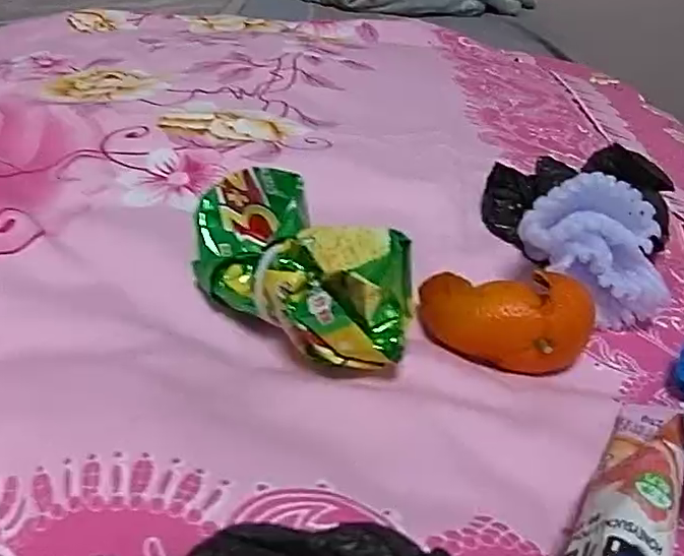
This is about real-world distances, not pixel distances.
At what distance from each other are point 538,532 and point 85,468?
131mm

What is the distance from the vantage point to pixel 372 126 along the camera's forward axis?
437mm

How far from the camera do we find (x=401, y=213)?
331 mm

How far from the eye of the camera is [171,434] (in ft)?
0.58

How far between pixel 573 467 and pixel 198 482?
0.390ft

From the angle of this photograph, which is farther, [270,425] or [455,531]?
[270,425]

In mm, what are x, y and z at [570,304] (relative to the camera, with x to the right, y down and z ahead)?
(89, 8, 234)

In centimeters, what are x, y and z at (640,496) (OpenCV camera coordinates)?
(7.9, 5.5, 14.4)

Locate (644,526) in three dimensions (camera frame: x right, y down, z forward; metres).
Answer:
(0.077, 0.060, 0.135)

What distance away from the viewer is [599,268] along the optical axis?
0.26m

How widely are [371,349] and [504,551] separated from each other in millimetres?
81

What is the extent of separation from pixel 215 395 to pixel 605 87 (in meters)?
0.69

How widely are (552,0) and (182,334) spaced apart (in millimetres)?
1679

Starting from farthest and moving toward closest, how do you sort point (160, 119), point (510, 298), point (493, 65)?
point (493, 65) > point (160, 119) > point (510, 298)

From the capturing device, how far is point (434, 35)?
785 millimetres

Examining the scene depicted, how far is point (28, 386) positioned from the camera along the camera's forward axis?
193 millimetres

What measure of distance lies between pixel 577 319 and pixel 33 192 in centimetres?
27.7

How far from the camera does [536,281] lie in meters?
0.24

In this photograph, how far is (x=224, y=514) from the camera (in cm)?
15.0

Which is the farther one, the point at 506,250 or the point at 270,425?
the point at 506,250

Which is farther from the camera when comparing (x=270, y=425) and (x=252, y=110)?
(x=252, y=110)

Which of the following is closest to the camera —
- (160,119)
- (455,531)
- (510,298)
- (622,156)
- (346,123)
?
(455,531)

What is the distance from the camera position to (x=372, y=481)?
0.17 metres
